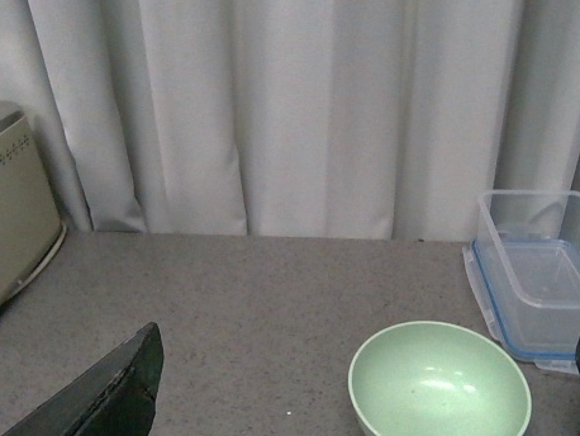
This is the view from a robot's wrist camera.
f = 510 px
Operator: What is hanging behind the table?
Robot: A light grey curtain is hanging behind the table.
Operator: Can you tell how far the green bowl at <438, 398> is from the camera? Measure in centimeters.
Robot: 42.1 centimetres
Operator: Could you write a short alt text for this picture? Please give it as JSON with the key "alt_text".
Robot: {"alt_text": "A pale green bowl and a clear plastic container on a grey-brown tabletop in front of a light curtain"}
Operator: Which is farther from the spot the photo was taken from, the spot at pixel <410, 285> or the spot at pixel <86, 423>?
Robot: the spot at pixel <410, 285>
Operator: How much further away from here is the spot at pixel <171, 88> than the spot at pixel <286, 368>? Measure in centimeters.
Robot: 11.3 centimetres
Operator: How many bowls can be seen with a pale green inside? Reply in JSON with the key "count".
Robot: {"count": 1}
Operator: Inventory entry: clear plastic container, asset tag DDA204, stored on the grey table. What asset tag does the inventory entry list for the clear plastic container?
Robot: DDA204
